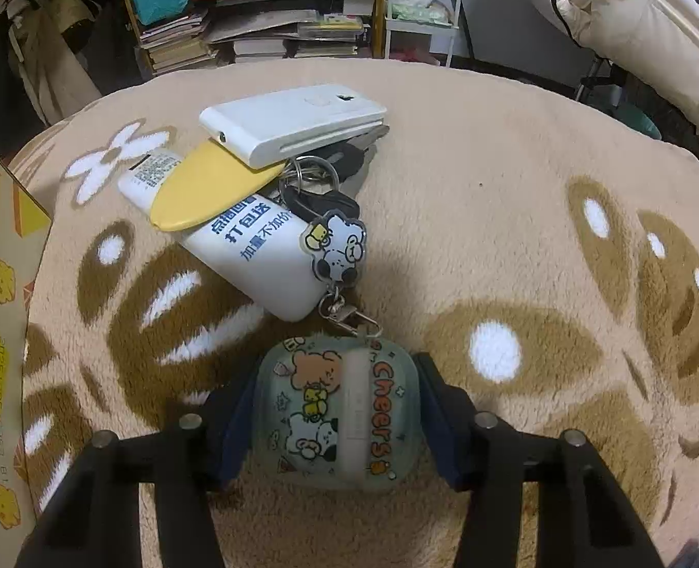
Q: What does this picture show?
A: A dark two-fingered gripper is at a green cartoon-printed case on a fuzzy beige cloth, with keys, a white tube and other small items just beyond it.
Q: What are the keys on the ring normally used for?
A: They are used for locking and unlocking things.
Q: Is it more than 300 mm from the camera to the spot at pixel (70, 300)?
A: No
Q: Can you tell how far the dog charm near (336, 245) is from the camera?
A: 132 mm
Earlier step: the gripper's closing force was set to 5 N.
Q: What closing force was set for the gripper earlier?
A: 5 N
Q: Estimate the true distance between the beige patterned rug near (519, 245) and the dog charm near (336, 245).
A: 94 mm
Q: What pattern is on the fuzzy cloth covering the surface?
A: It has brown and white flower-like shapes on a beige background.
